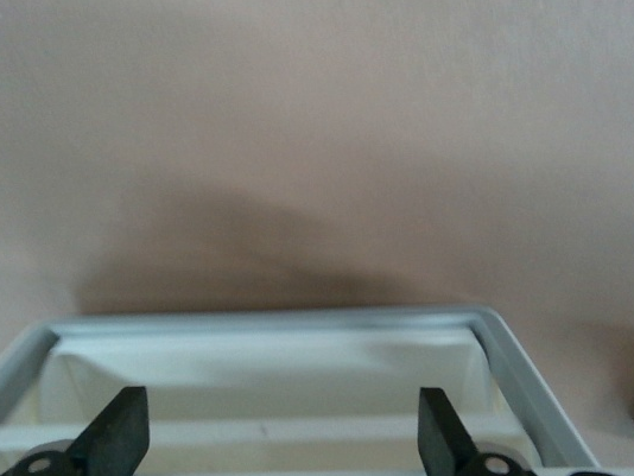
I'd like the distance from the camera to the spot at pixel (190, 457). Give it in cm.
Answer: 20.6cm
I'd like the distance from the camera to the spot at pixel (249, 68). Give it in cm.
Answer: 22.7cm
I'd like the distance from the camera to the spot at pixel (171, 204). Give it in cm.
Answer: 25.9cm
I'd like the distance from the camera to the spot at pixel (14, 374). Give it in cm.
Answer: 24.5cm
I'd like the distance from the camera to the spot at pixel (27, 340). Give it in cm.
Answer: 26.6cm
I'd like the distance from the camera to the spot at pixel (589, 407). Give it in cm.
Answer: 31.9cm
